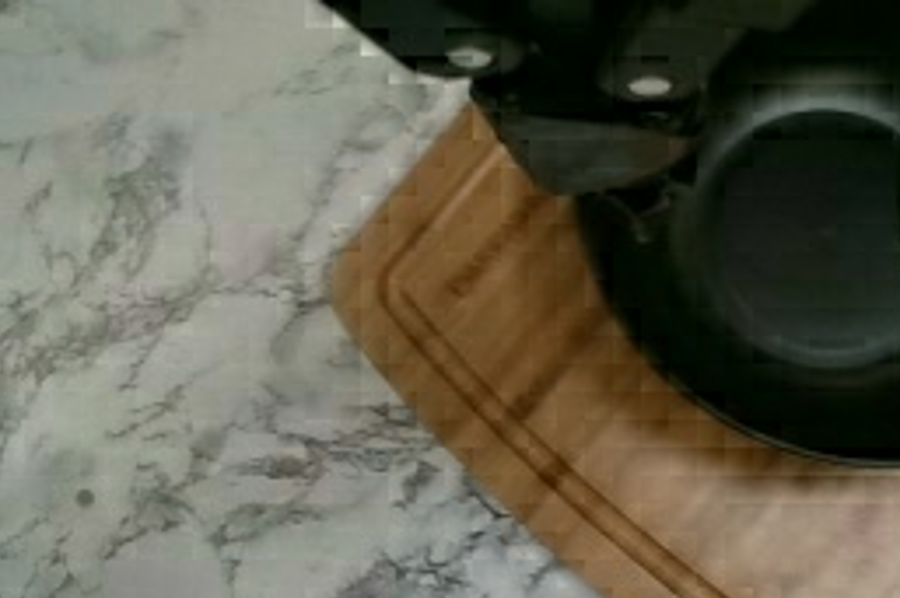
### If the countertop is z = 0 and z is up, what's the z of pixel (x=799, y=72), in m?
0.031 m

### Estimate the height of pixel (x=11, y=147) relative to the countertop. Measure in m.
0.000 m

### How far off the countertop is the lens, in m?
0.374 m

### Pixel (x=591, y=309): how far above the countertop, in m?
0.020 m

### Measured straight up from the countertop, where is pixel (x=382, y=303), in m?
0.020 m

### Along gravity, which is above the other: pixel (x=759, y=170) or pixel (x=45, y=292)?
pixel (x=759, y=170)

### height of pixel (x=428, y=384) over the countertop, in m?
0.020 m

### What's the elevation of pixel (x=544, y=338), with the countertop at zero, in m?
0.020 m

